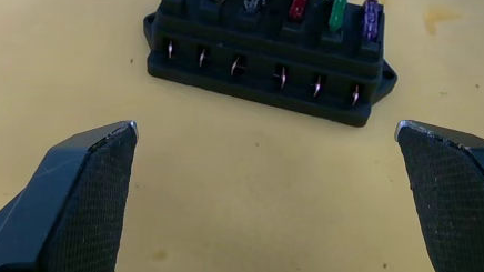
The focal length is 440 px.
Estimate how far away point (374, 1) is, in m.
0.19
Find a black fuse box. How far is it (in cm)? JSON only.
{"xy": [278, 57], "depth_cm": 18.1}
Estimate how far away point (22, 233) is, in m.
0.06
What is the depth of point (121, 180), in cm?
9.3
